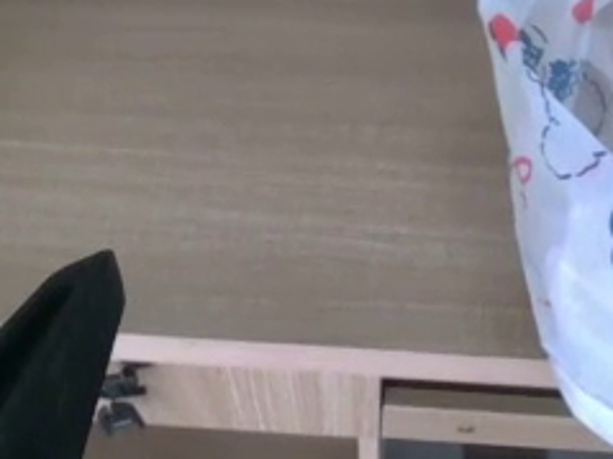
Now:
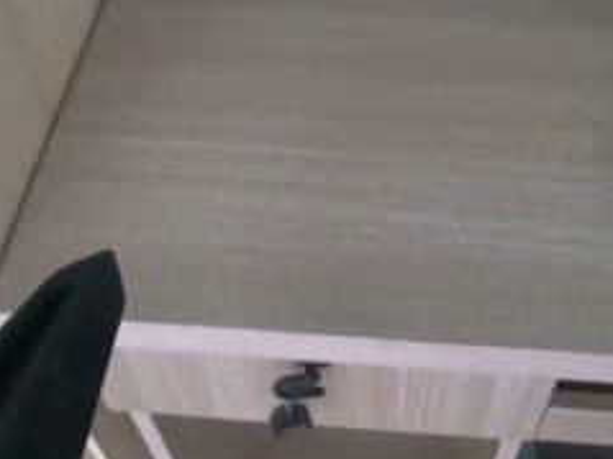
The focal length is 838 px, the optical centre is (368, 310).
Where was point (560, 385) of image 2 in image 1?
[386, 383]
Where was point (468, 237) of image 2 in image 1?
[283, 234]
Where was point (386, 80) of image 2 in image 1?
[223, 79]
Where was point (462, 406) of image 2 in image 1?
[298, 405]
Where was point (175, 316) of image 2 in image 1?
out of view
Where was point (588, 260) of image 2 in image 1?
[402, 255]
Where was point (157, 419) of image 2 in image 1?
hidden
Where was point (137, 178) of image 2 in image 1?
out of view
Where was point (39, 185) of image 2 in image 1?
out of view
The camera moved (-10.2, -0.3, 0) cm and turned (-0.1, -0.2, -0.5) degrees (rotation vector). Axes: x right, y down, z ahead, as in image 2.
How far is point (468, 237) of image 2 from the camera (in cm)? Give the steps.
In image 1: (283, 234)
Lens distortion: small
Corrected for the turn = (283, 234) rotated by (0.1, 0.2, 0.5) degrees = (287, 232)
Disparity in x = 287 - 468 = -181 px
Pixels from centre = 287 - 368 = -81 px
Depth = (focal length * move right - pixels from centre * move ahead) / disparity = (838 * (-10.2) - (-81) * 0) / (-181) = (-8547.6 - 0) / (-181) = -8547.6 / (-181) = 47.2 cm
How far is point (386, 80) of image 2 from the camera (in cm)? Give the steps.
In image 1: (223, 79)
Lens distortion: small
Corrected for the turn = (223, 79) rotated by (0.1, 0.2, 0.5) degrees = (228, 76)
Disparity in x = 228 - 386 = -158 px
Pixels from centre = 228 - 368 = -140 px
Depth = (focal length * move right - pixels from centre * move ahead) / disparity = (838 * (-10.2) - (-140) * 0) / (-158) = (-8547.6 - 0) / (-158) = -8547.6 / (-158) = 54.1 cm
